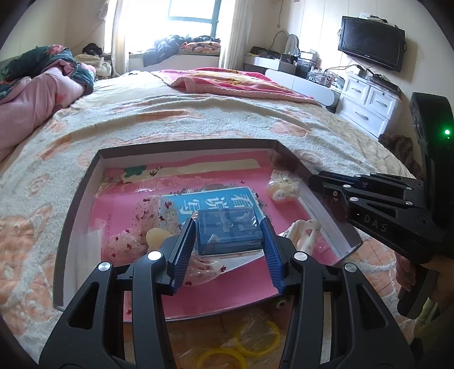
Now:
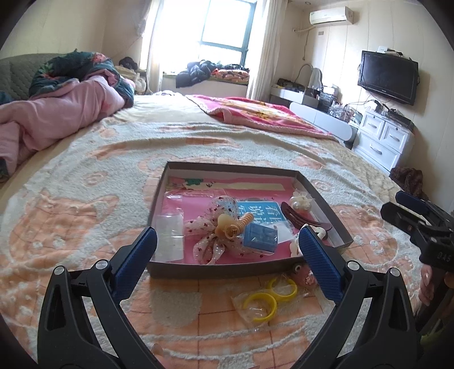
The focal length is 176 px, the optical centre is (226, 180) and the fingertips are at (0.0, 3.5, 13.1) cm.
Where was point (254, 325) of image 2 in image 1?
out of view
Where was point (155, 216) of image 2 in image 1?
[74, 233]
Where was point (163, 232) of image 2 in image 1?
[82, 259]
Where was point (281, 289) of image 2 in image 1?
[255, 340]
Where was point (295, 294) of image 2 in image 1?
[275, 347]
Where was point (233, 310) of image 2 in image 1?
out of view
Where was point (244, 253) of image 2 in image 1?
[191, 280]
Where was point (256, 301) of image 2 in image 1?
[215, 358]
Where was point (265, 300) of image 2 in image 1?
[230, 356]
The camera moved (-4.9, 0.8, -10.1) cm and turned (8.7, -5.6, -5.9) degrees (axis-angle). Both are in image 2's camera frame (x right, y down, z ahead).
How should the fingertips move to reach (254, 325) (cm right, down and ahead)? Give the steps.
In image 1: out of view, so can't triangulate
Estimated depth: about 13.7 cm
Right of the camera: about 2.9 cm
Down from the camera: about 15.3 cm
From the fingertips = (right, down, depth) - fingertips = (2.9, 15.3, 13.7) - (0.0, 3.5, 13.1) = (2.9, 11.8, 0.6) cm
Between the fingers? no
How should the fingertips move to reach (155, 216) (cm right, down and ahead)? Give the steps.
In image 1: (74, 233)
Lens distortion: too large to triangulate
Estimated depth: about 22.9 cm
Right of the camera: about -10.0 cm
Down from the camera: about 5.0 cm
From the fingertips = (right, down, depth) - fingertips = (-10.0, 5.0, 22.9) - (0.0, 3.5, 13.1) = (-10.0, 1.5, 9.8) cm
Between the fingers? no
